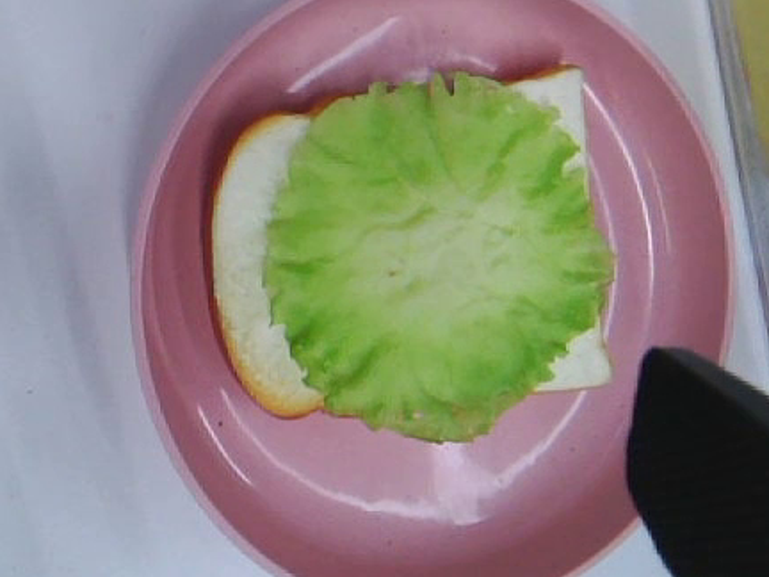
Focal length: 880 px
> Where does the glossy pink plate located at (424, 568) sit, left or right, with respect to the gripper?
Right.
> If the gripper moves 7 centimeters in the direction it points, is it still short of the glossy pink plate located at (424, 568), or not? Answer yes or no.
Yes.
